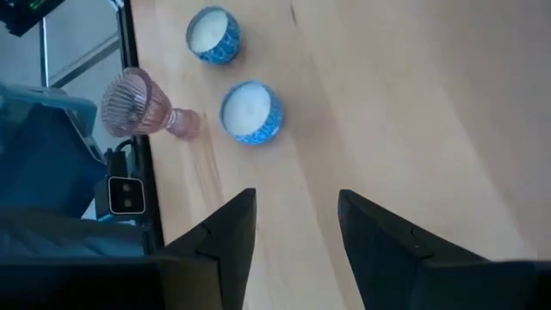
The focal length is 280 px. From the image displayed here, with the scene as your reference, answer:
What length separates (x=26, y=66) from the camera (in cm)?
219.4

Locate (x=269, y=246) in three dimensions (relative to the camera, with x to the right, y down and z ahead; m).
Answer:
(-0.005, 0.091, 0.275)

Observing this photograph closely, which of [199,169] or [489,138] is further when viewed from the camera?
[199,169]

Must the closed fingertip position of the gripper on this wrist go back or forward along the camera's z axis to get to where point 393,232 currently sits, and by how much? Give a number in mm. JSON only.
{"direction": "back", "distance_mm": 38}

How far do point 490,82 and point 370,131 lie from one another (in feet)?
0.326

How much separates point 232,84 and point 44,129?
3.395ft

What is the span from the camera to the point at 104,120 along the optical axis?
273 mm

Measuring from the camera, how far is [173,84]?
1.208 feet

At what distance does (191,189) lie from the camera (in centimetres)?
32.6

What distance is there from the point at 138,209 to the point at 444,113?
1.075ft

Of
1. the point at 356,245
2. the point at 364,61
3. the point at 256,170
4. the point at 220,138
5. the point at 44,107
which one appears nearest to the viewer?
the point at 356,245

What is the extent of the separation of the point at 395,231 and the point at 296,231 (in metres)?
0.202

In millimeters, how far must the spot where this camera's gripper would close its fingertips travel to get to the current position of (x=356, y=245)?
28

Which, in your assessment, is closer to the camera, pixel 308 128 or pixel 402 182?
pixel 402 182

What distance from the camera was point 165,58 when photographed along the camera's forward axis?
0.384m

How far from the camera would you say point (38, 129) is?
3.344 ft

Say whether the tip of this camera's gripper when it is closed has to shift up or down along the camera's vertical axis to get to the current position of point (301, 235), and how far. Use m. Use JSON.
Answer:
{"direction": "down", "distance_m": 0.059}

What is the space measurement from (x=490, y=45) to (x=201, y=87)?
0.966 feet

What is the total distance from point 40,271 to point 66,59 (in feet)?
8.257

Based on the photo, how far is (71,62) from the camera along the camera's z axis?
6.370 feet

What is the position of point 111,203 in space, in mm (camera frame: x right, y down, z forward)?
(-174, 53, 298)

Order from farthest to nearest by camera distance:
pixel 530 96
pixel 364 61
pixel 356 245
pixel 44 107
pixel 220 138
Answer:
pixel 44 107 → pixel 220 138 → pixel 364 61 → pixel 530 96 → pixel 356 245

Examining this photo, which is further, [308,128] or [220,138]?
[220,138]

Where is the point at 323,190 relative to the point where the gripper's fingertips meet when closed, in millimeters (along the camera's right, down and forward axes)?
(36, 16, 154)

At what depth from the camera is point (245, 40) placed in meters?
0.332

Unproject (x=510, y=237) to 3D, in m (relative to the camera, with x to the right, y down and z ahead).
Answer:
(0.172, 0.061, 0.202)

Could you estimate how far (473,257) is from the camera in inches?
2.43
